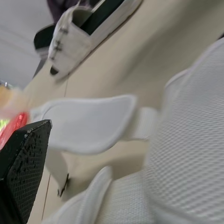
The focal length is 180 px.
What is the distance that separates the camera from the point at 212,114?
3.11 inches

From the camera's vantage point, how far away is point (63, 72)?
435 millimetres

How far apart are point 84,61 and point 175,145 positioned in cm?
35.3

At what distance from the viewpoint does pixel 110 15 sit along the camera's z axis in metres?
0.336

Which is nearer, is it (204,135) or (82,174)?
(204,135)

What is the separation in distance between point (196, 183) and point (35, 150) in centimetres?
6.9

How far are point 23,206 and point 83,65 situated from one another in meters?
0.347

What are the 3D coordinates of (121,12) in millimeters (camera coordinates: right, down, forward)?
(18, -181, 333)

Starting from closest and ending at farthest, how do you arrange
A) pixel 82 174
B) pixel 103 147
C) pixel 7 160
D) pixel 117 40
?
pixel 7 160 → pixel 103 147 → pixel 82 174 → pixel 117 40

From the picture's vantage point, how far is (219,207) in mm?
79

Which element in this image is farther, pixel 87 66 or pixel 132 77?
pixel 87 66

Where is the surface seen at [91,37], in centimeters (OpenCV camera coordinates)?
(-4.1, -14.9, 36.5)

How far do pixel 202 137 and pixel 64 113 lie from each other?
4.29 inches

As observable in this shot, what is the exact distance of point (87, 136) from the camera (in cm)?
12.9

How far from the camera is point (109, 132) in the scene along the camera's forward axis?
0.400 feet

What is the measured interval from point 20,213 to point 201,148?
0.073m

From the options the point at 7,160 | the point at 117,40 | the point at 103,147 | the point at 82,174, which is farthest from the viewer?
the point at 117,40

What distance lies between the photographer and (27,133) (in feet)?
0.233

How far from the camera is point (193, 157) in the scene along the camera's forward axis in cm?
7.6

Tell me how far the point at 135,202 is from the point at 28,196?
0.156ft

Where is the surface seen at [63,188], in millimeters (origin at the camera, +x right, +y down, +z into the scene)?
(-53, 84, 197)

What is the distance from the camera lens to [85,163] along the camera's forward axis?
0.196m

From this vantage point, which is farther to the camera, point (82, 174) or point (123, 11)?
point (123, 11)
